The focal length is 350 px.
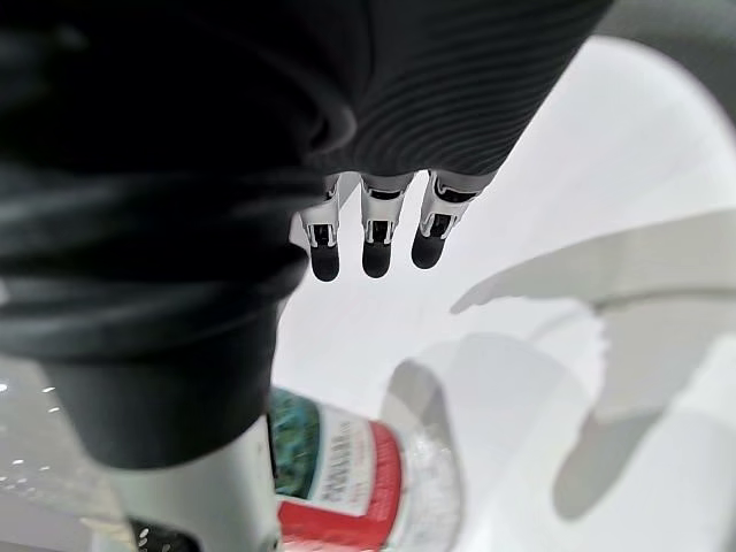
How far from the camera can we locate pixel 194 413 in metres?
0.06

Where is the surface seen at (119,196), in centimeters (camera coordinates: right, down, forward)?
(-2.9, -1.1, 4.2)

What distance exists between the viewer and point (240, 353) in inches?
2.38

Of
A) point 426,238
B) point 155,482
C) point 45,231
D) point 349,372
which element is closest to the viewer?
point 45,231

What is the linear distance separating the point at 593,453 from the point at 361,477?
0.353 feet

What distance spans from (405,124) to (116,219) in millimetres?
50

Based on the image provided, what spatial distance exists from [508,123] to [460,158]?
1.3 cm

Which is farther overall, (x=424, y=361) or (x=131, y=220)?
(x=424, y=361)

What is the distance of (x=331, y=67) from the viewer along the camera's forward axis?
0.154 ft

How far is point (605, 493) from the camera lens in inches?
6.09

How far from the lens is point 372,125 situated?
2.55 inches

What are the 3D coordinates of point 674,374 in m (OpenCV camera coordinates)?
(0.141, 0.038, 0.155)

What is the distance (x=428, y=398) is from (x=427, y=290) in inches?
2.99

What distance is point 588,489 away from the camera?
158mm

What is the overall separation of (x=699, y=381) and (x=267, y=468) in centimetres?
18.2

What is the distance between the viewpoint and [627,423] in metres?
0.16

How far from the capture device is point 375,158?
7.7cm

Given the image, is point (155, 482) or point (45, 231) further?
point (155, 482)

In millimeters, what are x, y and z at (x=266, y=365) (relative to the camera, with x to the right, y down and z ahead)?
(-18, 15, 69)

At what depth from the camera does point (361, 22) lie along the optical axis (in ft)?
0.14

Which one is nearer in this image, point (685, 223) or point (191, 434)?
point (191, 434)

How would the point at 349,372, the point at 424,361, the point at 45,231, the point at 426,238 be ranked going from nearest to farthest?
the point at 45,231
the point at 426,238
the point at 424,361
the point at 349,372

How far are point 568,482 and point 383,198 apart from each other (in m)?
0.15
